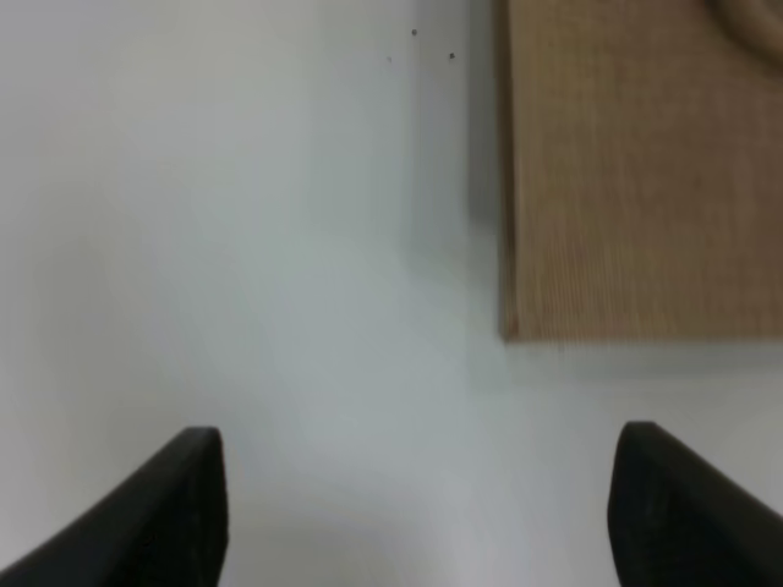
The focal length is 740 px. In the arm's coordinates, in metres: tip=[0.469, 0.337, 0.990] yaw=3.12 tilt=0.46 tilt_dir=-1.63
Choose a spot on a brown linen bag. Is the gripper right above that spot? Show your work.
Brown linen bag: at (636, 171)
Where the gripper would land: (392, 382)
Error right in the image: about 0.115 m
Error up in the image: about 0.101 m
Image right, in the arm's axes = (cos(yaw), sin(yaw)) = (cos(3.12), sin(3.12)) = (-1.000, 0.022)
Image up, in the arm's axes = (-sin(yaw), cos(yaw)) = (-0.022, -1.000)
Move = error right * image right + error up * image up = 0.115 * (-1.000, 0.022) + 0.101 * (-0.022, -1.000) = (-0.117, -0.098) m
Goal = tip + move = (0.469, 0.337) + (-0.117, -0.098) = (0.352, 0.239) m
Distance to move = sqrt((-0.117)^2 + (-0.098)^2) = 0.153 m
Lined up (within 0.02 m)? 0.153 >= 0.02, so no
